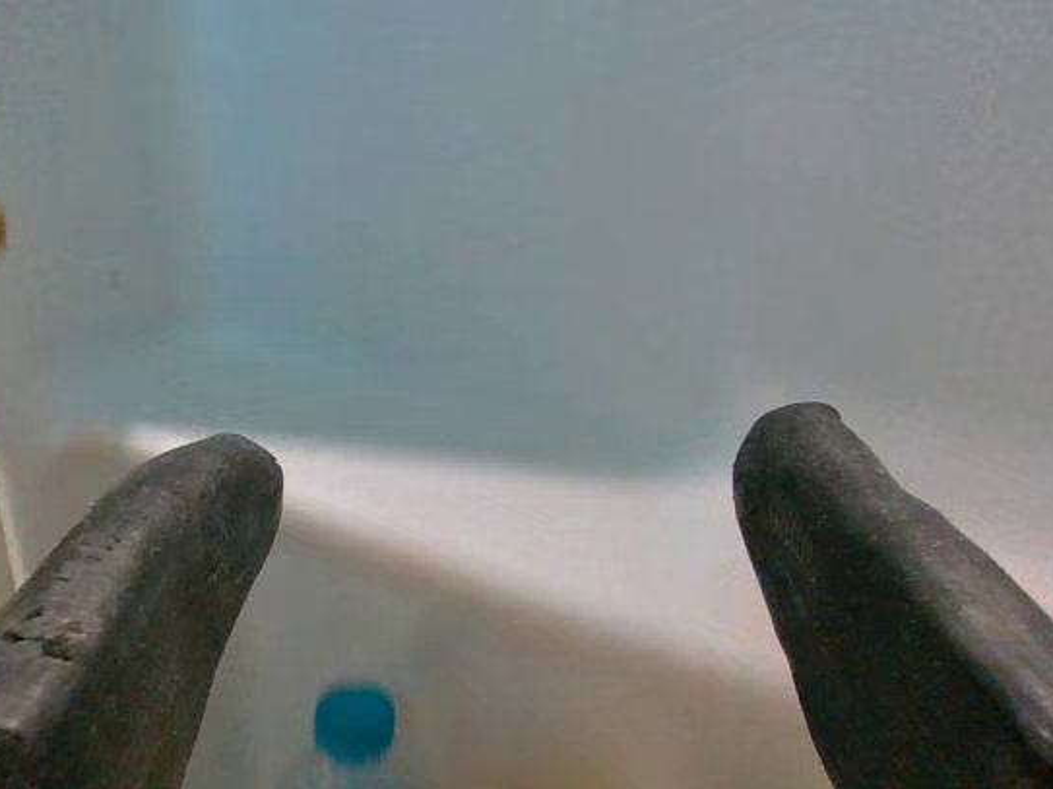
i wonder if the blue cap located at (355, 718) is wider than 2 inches No.
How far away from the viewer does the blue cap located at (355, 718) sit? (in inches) Approximately 11.1 inches.
